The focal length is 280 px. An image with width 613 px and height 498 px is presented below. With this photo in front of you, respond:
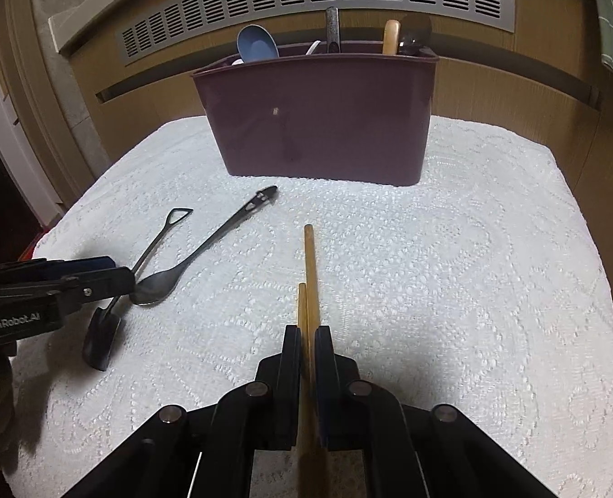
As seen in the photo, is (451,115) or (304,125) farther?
(451,115)

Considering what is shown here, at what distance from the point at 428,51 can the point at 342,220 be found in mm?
149

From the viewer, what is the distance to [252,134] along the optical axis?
21.2 centimetres

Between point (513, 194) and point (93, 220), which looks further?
point (93, 220)

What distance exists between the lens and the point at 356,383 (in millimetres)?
76

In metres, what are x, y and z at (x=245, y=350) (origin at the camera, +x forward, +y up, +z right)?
(0.137, -0.052, -0.032)

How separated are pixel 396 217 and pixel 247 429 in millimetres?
165

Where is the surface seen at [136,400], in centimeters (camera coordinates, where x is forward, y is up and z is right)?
(11.9, -8.4, -9.6)

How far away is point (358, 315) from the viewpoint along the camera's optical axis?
5.62 inches

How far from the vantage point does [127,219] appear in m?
0.235

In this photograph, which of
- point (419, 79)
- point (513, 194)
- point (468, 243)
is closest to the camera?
point (419, 79)

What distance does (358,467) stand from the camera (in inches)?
3.59

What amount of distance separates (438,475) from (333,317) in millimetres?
102

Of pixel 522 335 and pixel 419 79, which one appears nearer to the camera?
pixel 522 335

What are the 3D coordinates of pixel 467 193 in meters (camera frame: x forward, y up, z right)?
(0.197, 0.046, 0.130)

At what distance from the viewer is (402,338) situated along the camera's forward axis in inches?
5.13

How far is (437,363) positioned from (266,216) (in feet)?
0.493

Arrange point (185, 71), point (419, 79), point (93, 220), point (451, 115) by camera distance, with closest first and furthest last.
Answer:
1. point (419, 79)
2. point (93, 220)
3. point (451, 115)
4. point (185, 71)

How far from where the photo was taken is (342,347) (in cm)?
13.2

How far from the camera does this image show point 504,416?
3.58 inches

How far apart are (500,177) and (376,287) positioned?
173mm

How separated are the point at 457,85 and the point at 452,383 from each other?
1.040 ft

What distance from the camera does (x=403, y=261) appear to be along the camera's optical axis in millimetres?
162
